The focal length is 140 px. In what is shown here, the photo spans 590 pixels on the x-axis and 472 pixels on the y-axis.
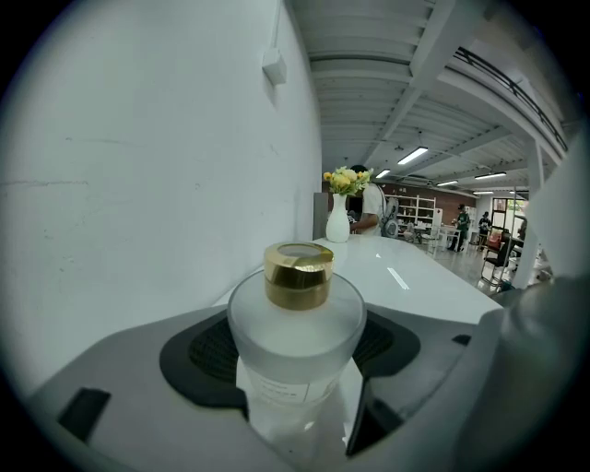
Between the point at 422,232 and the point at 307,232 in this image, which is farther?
the point at 422,232

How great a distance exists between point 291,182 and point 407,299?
55.1 centimetres

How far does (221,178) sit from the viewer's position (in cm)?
20.0

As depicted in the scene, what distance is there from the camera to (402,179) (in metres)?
4.00

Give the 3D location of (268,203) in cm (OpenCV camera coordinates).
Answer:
(-6.9, -9.2, 37.4)

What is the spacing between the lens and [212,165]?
17.6 centimetres

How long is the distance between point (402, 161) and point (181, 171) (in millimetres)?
4213

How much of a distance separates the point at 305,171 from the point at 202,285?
2.784ft

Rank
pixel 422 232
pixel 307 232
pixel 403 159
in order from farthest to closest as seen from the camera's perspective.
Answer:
pixel 422 232
pixel 403 159
pixel 307 232

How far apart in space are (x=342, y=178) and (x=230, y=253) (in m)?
0.49

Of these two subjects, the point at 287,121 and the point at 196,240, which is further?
the point at 287,121

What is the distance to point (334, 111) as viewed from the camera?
1821 millimetres

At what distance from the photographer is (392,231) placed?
120.7 centimetres

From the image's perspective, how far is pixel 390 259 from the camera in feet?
1.27

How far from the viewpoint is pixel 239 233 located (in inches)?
10.20

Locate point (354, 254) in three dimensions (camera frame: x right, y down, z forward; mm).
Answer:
(199, 60, 436)

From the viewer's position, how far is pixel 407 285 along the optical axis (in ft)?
0.79

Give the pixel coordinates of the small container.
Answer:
(296, 336)
